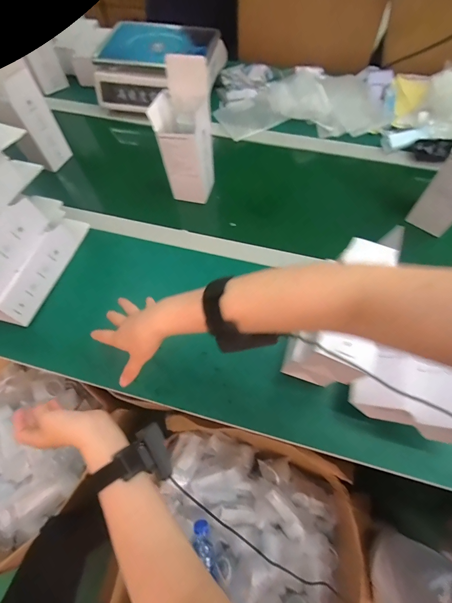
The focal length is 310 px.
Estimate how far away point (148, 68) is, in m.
0.723
